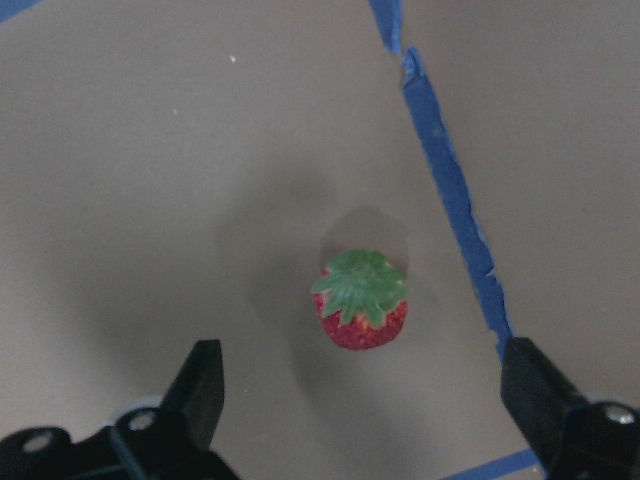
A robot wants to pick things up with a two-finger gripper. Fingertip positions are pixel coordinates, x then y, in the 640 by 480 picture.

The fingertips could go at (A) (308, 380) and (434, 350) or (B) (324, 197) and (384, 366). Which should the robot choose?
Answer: B

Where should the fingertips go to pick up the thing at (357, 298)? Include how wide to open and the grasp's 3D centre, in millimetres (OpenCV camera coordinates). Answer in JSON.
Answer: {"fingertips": [[284, 303], [430, 273]], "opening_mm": 53, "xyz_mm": [10, 18, 165]}

